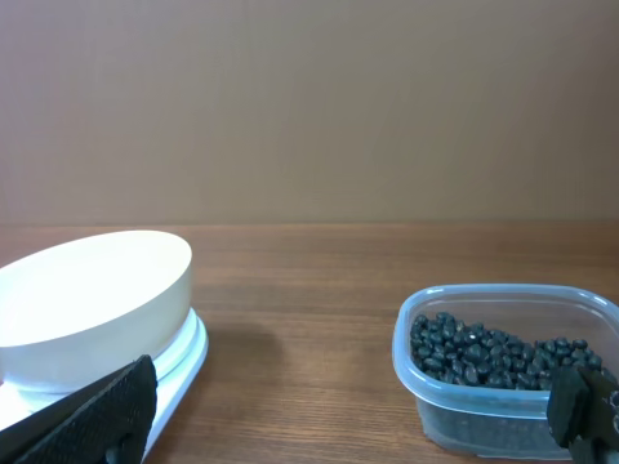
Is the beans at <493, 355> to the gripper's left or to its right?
Right, that's it.
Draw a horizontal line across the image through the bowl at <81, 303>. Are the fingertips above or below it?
In the image, the fingertips are below the bowl at <81, 303>.
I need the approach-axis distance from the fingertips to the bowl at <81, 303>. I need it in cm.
Roughly 23.8 cm.
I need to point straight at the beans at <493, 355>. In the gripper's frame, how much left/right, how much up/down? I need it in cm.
Shift 9.1 cm right and 12.6 cm down.
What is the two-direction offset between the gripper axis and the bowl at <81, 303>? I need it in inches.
You'd move 9.9 in left and 5.6 in down.
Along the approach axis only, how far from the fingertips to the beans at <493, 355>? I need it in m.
It's 0.155 m.
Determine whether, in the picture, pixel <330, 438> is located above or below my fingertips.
Pixel <330, 438> appears below the fingertips in the picture.
